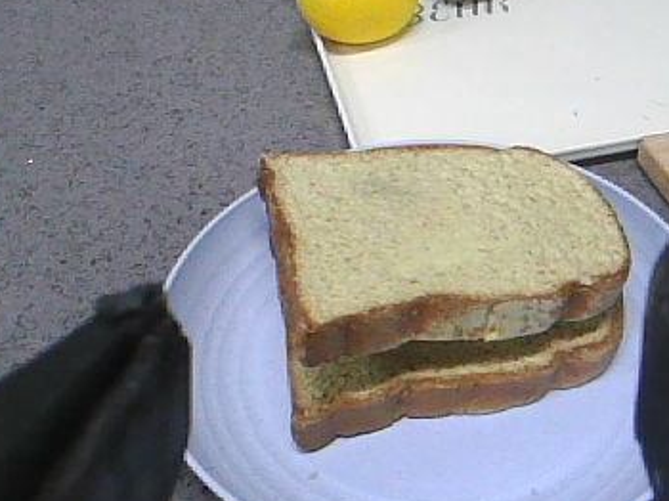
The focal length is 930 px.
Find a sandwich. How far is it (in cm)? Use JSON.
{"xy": [452, 274], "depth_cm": 34.6}
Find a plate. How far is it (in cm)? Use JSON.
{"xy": [501, 490], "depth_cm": 33.8}
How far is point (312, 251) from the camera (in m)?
0.349
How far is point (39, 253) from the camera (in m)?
0.454
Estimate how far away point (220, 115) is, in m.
0.549
